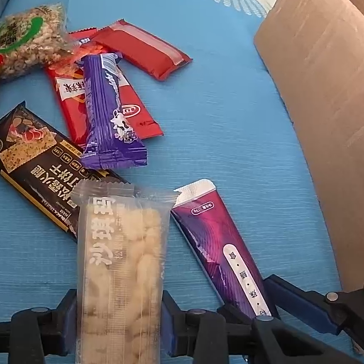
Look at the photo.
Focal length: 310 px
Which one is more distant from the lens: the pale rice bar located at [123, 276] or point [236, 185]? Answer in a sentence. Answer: That's point [236, 185].
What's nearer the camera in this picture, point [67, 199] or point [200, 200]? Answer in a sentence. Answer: Point [67, 199] is the nearer one.
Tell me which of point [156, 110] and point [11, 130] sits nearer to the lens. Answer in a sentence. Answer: The closer one is point [11, 130].
